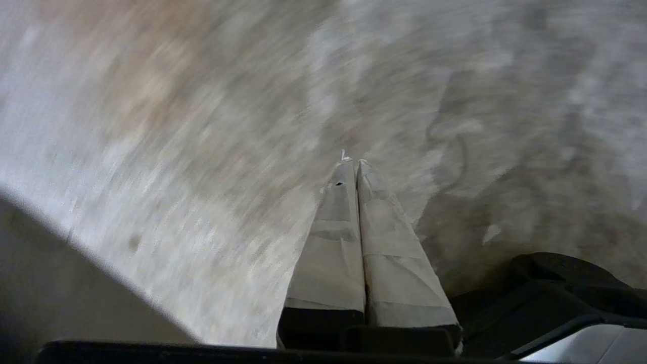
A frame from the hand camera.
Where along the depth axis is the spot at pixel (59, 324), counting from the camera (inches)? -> 26.0 in
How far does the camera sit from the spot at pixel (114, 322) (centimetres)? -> 64.8 cm
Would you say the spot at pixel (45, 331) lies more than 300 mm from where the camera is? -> Yes
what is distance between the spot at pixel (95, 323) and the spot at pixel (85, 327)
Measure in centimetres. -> 2.7 cm
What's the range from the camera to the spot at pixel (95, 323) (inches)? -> 25.7 in
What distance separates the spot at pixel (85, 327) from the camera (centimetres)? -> 65.8 cm
